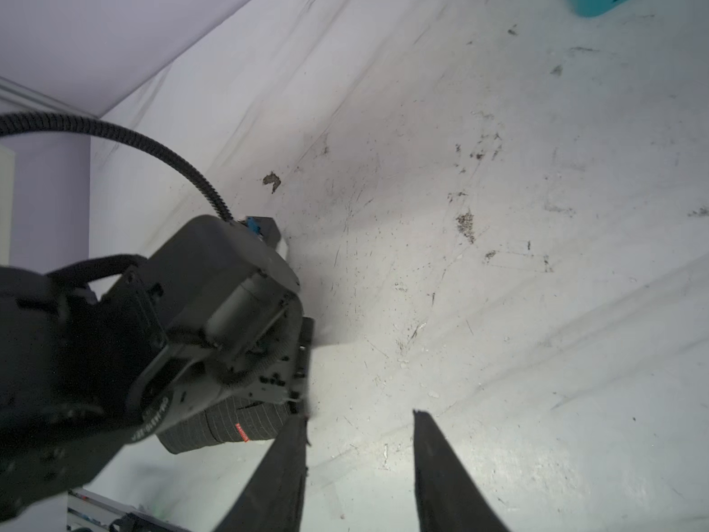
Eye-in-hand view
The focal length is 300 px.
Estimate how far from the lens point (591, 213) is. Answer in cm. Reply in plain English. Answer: Depth: 23.7 cm.
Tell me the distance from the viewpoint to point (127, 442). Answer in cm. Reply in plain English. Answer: Somewhere near 14.1 cm.
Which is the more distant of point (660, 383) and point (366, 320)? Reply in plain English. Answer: Point (366, 320), it's more distant.
